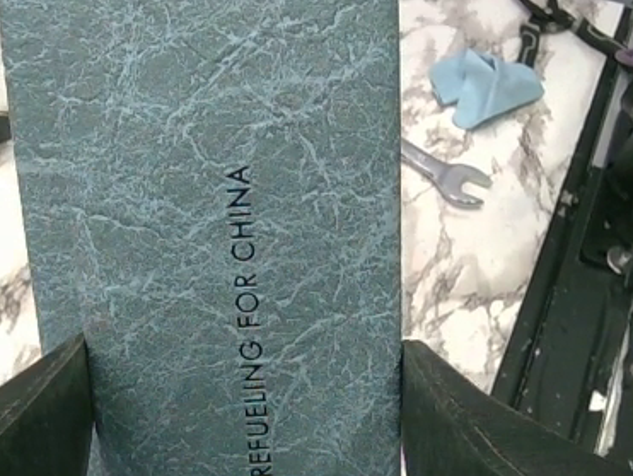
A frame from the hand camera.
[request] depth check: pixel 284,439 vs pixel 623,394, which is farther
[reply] Pixel 623,394.
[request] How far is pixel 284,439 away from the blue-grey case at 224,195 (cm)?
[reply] About 5.1 cm.
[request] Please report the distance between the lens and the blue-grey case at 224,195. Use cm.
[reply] About 12.9 cm.
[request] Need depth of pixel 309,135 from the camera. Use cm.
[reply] About 12.8 cm.
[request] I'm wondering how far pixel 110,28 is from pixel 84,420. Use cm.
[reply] About 7.5 cm.
